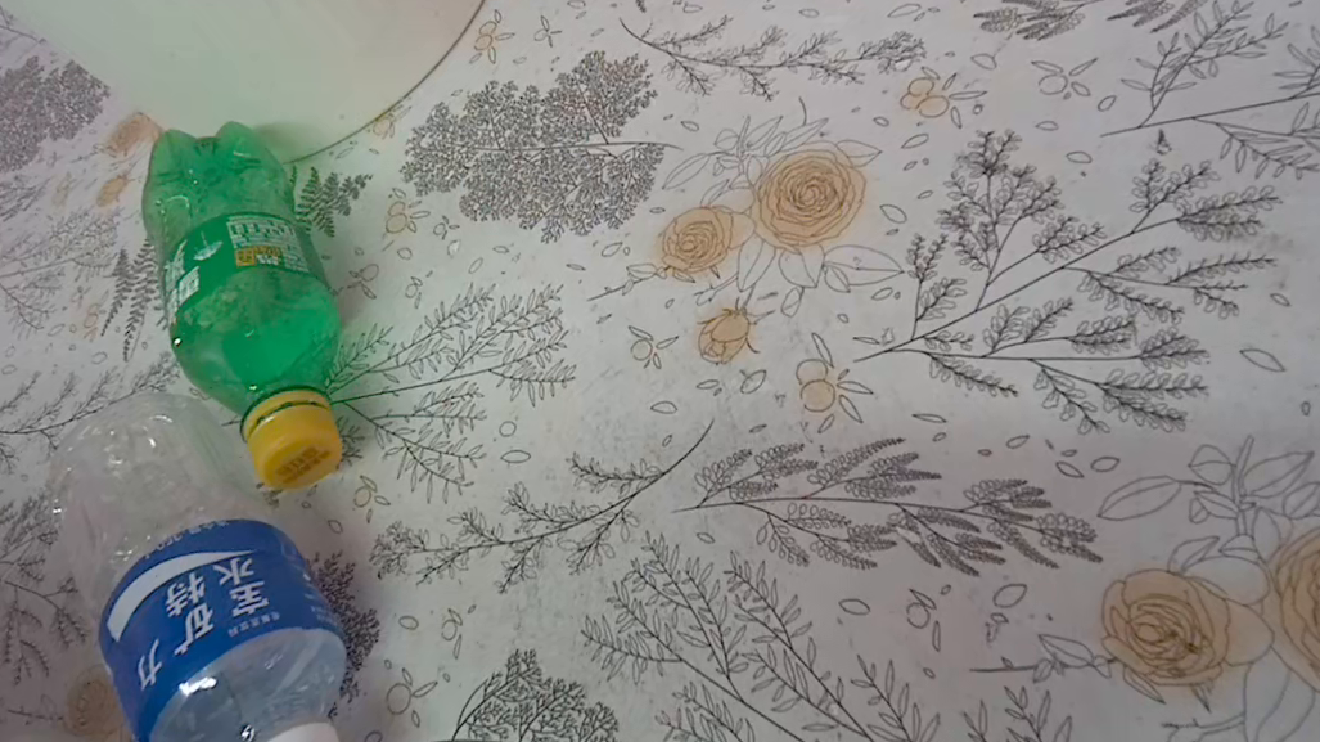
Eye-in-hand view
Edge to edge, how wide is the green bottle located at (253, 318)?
5.9 cm
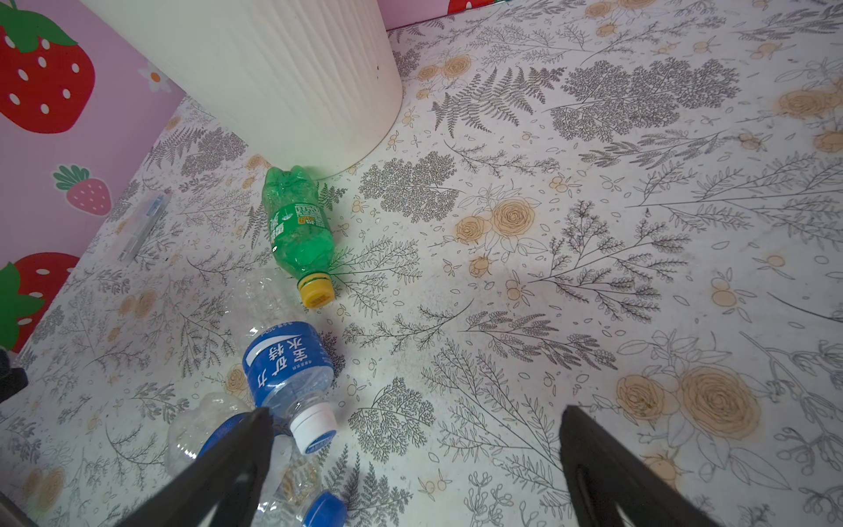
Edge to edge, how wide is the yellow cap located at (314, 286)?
2.9 cm
